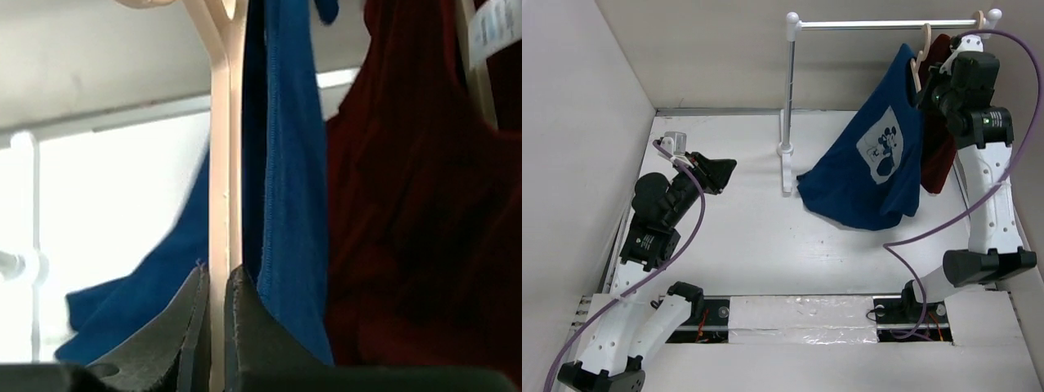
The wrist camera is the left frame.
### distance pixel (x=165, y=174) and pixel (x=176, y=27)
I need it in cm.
17.7 cm.

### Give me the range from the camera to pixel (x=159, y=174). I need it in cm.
61.9 cm.

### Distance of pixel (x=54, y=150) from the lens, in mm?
651 mm.

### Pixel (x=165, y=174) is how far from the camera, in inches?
24.3 in.

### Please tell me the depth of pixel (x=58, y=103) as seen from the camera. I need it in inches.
25.9 in.

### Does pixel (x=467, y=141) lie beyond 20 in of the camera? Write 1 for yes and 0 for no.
0

